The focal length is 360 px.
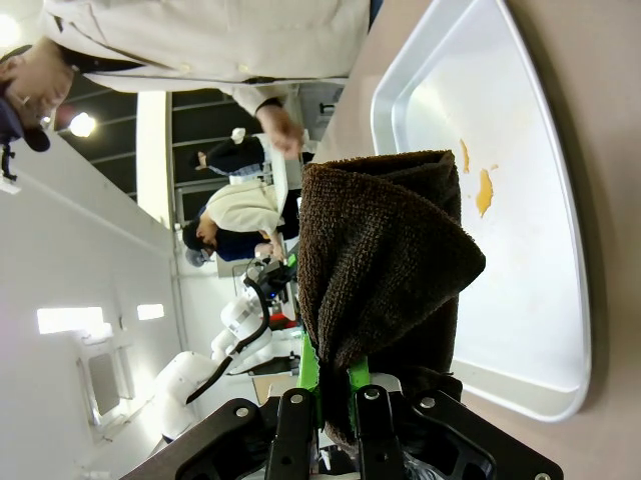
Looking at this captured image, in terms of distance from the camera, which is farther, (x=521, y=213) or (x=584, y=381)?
(x=521, y=213)

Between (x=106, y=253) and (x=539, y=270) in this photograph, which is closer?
(x=539, y=270)

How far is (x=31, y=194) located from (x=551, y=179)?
9.210 feet

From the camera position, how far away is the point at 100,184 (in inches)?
126.95

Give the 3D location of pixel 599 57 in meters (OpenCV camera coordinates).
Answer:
(0.166, -0.113, 0.150)

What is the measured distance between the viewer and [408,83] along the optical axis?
401 millimetres

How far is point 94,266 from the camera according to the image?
114.47 inches

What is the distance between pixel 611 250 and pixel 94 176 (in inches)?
150.43

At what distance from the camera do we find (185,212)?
6162 millimetres

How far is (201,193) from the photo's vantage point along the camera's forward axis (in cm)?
623.1

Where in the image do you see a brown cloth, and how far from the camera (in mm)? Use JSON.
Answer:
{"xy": [386, 250], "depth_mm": 114}

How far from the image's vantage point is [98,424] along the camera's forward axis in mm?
2256

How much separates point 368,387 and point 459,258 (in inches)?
2.03

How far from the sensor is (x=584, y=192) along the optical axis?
189 mm

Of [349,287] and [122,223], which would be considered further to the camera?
[122,223]

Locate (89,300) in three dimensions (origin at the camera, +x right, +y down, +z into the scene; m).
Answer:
(-1.974, 0.464, 2.681)

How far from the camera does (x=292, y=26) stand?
551 millimetres

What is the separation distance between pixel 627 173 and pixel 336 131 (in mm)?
662
